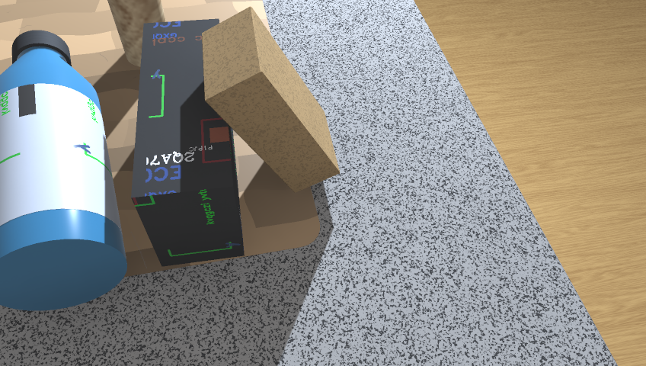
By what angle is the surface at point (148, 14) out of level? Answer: 90°
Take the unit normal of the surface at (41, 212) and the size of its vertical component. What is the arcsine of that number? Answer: 82°
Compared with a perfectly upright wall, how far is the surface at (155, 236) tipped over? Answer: 0°
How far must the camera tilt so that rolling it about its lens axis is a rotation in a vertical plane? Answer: 52°
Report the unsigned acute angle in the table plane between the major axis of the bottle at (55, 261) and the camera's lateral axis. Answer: 68°
